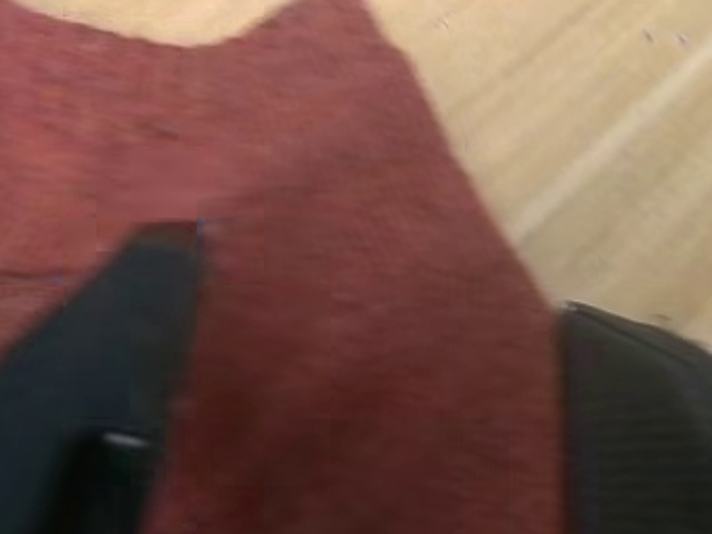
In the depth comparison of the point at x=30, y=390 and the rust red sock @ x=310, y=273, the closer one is the point at x=30, y=390.
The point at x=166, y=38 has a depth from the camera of 15.7 cm.
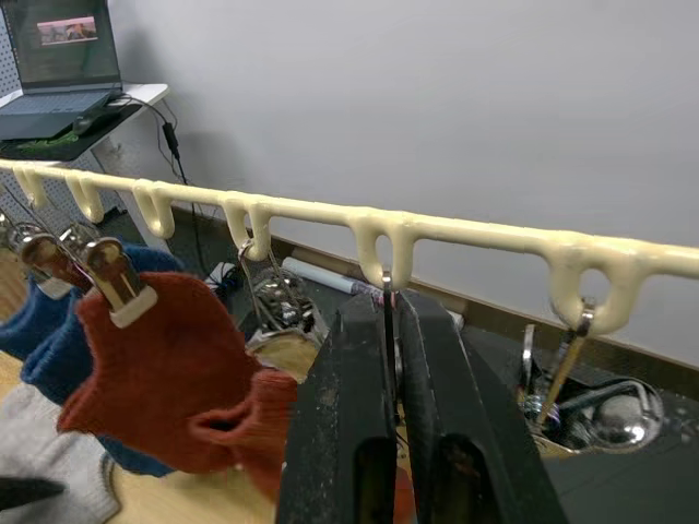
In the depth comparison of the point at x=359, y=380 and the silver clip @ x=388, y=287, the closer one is the point at x=359, y=380.
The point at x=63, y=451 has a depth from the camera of 34.7 cm.
